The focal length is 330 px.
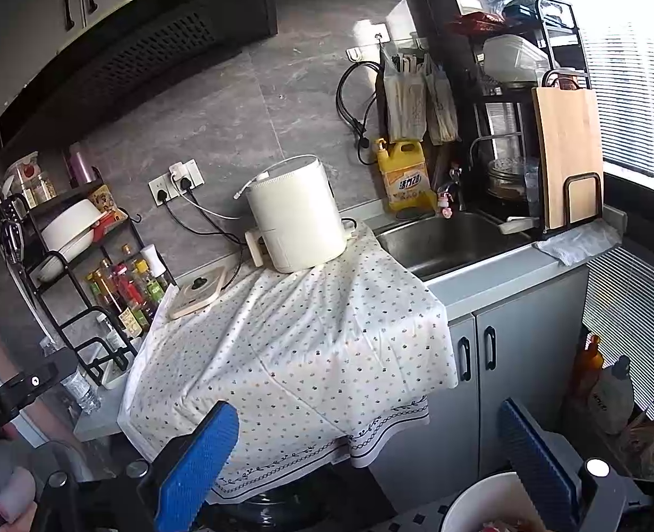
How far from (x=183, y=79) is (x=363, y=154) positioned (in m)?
0.629

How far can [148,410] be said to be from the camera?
0.556 m

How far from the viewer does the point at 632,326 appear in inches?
22.07

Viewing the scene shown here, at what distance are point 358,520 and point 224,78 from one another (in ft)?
4.976

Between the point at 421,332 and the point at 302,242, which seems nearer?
the point at 421,332

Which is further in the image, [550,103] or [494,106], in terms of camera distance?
[494,106]

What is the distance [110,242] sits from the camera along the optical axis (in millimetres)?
965

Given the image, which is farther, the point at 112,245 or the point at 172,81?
the point at 112,245

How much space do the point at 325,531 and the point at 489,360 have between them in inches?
34.86

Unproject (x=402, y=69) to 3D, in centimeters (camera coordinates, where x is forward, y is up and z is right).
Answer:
(83.7, 59.8, 20.2)

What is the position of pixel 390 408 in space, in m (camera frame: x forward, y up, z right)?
(0.590, -0.279, 0.121)

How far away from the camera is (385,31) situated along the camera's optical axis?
2.745 feet

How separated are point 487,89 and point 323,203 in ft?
1.754

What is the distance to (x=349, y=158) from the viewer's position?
3.281 feet

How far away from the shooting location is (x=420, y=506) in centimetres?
93.4

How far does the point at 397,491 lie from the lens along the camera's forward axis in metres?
0.838

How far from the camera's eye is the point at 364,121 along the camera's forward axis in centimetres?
94.8

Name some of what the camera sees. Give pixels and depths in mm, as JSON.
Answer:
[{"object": "dotted cloth", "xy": [302, 337], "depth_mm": 599}, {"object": "round paper bucket", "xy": [452, 528], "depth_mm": 412}, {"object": "sink", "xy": [446, 244], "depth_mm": 943}, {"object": "cream air fryer", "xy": [300, 214], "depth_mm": 785}, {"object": "cutting board", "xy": [568, 151], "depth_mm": 501}, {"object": "yellow detergent jug", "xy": [409, 175], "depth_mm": 957}]
